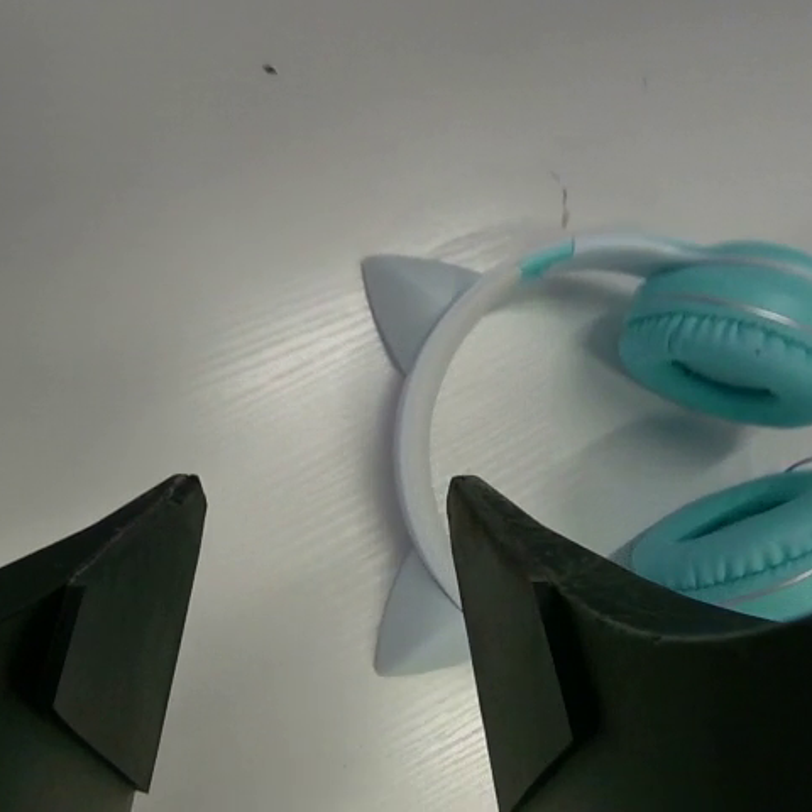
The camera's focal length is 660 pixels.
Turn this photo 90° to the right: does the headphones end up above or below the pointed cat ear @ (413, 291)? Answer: below
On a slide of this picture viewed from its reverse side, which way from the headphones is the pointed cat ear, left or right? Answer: right
